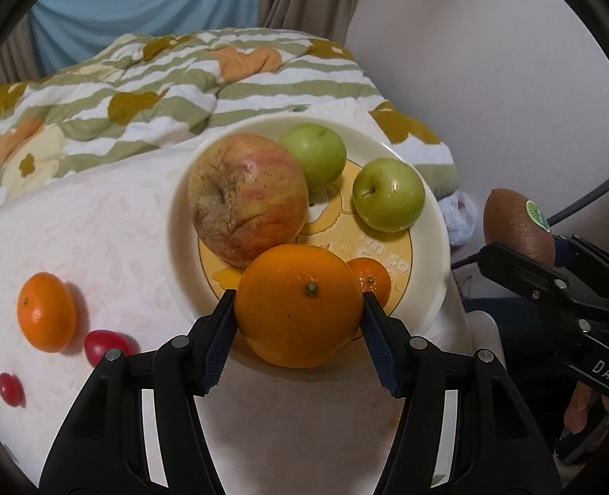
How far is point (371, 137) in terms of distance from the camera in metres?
0.189

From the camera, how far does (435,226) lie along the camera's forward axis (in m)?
0.168

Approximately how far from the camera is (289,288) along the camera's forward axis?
0.292ft

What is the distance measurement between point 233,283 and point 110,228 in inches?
4.58

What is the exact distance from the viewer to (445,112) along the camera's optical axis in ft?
1.874

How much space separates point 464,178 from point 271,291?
28.56 inches

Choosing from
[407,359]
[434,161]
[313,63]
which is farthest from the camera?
[313,63]

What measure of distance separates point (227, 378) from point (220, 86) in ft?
2.137

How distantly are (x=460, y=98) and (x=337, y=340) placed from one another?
0.751m

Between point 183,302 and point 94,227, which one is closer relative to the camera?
point 183,302

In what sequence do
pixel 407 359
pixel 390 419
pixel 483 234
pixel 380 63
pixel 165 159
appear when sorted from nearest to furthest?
pixel 407 359 → pixel 390 419 → pixel 165 159 → pixel 483 234 → pixel 380 63

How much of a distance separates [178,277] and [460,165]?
2.468ft

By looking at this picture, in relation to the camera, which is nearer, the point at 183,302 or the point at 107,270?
the point at 183,302

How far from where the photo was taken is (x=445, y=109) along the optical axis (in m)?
0.565

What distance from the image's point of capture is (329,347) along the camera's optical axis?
9.1cm

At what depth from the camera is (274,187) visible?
0.358ft

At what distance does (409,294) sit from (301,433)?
0.122m

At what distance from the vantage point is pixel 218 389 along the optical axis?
0.127m

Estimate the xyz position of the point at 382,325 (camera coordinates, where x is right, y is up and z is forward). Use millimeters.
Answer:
(30, -30, 87)

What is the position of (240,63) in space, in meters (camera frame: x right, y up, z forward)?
(-0.183, 0.519, 0.531)

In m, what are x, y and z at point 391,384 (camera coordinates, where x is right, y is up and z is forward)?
(0.028, -0.045, 0.067)

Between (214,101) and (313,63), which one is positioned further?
(313,63)

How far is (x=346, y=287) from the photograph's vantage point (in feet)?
0.319
